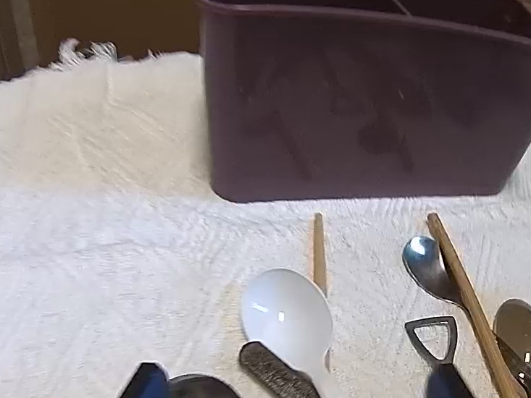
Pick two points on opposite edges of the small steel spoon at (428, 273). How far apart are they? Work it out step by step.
Actual span ≈ 3.4 cm
Endpoints: (414, 236), (439, 299)
Span in the image = √((439 − 414)² + (299 − 236)²) = 68 px
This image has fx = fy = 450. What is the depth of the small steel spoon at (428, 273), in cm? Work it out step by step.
Depth = focal length × actual span / span in the image = 450 × 3.4 / 68 = 22.5 cm
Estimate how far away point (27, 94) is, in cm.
26.7
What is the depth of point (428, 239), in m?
0.22
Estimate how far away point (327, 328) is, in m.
0.18
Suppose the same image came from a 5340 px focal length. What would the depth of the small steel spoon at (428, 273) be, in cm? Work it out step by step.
Depth = focal length × actual span / span in the image = 5340 × 3.4 / 68 = 267.0 cm
